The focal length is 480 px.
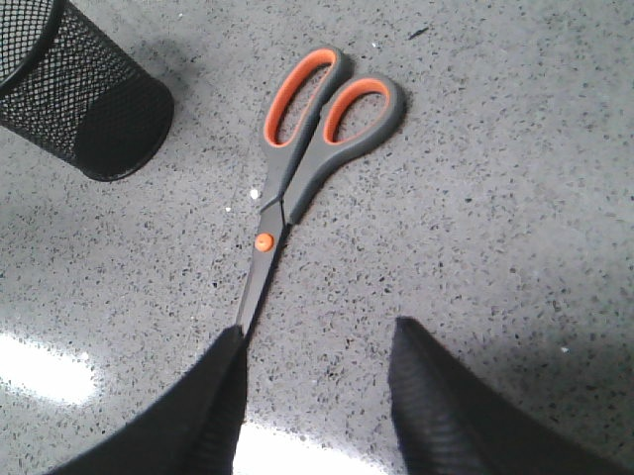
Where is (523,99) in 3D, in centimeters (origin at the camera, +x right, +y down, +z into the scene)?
(9.9, -6.2, 23.8)

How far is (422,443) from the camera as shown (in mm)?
89

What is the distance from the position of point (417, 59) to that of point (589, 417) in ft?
0.628

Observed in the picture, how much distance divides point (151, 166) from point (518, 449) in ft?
0.966

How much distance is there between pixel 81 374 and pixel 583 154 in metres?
0.284

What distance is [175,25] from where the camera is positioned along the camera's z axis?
1.181 feet

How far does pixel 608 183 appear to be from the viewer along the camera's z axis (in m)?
0.210

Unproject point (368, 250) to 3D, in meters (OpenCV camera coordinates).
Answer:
(0.023, 0.012, 0.240)

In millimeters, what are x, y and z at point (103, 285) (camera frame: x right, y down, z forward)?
(-131, 35, 295)

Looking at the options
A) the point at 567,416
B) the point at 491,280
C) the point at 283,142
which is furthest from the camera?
the point at 283,142

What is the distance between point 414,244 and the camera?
0.761 ft

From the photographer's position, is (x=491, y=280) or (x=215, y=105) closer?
(x=491, y=280)

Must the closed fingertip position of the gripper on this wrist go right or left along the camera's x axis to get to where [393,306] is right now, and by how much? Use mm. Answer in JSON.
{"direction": "right", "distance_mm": 33}

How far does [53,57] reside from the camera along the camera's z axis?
0.815 ft

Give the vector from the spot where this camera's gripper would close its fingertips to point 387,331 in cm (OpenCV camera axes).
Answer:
(3.0, 1.6, 10.5)

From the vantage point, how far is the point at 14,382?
294mm

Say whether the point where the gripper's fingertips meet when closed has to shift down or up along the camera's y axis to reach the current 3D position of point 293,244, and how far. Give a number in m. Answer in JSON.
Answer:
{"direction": "up", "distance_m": 0.022}

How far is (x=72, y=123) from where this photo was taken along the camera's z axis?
0.912 ft

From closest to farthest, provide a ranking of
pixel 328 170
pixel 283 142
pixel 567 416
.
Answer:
pixel 567 416, pixel 328 170, pixel 283 142

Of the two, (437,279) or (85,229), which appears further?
(85,229)

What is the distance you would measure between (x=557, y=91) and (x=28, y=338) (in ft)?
1.081

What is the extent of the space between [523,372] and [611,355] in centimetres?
3.2

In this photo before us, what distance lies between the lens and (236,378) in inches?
3.73

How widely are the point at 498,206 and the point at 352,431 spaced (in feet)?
0.395

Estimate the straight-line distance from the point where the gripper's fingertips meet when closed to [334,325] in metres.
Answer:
0.116

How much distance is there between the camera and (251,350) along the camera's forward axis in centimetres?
24.4
